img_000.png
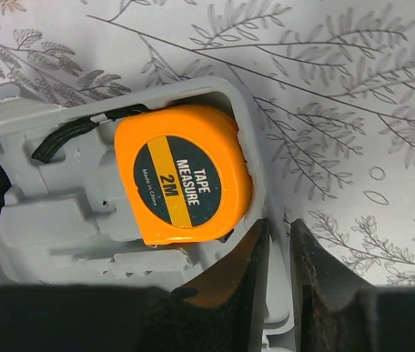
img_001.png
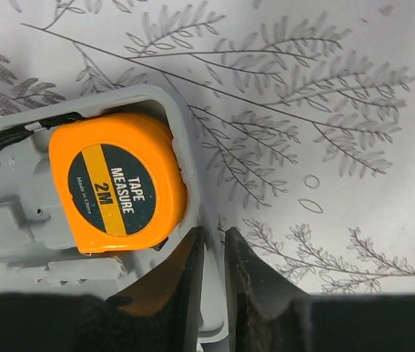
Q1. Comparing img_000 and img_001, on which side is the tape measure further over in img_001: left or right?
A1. Left

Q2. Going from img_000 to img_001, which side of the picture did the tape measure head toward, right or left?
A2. Left

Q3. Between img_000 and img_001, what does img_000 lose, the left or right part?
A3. Right

